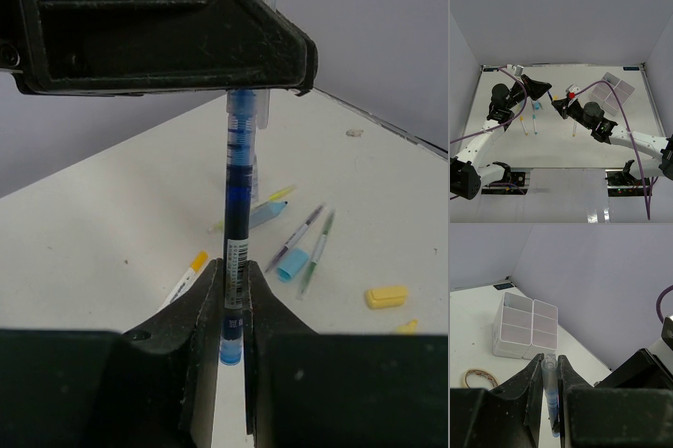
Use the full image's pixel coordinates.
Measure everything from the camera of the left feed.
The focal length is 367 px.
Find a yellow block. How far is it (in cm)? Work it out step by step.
Pixel: (386, 296)
Edges: (365, 300), (407, 295)
Size in pixels = sqrt((407 - 365)^2 + (300 - 295)^2) = 42 px
Physical size: about 4.7 cm
Distance = focal length * physical size / size in pixels = 367 * 4.7 / 42 = 41.1 cm
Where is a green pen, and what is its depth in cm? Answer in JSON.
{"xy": [317, 252], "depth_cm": 48.0}
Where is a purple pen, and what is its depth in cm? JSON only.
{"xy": [296, 239], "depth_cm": 49.5}
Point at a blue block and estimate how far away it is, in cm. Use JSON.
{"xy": [292, 264], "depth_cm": 45.7}
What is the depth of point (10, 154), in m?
0.599
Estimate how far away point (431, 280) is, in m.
0.449
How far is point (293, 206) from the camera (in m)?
0.539
